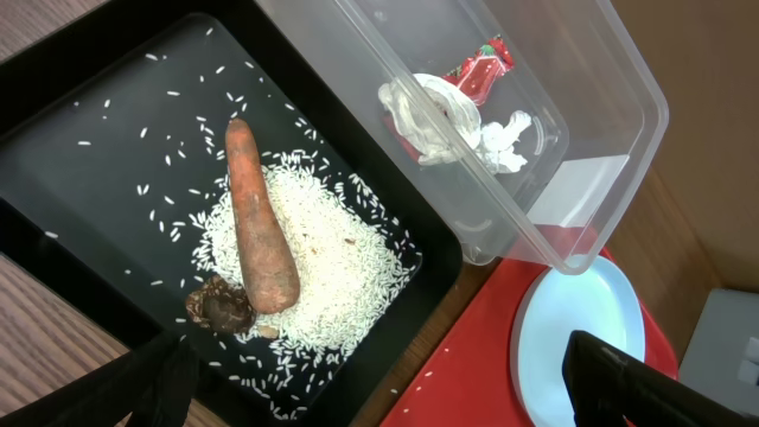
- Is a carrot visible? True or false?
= True.
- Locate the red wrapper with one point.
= x=477, y=65
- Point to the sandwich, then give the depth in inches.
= Not in view.
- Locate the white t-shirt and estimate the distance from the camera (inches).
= Not in this picture.
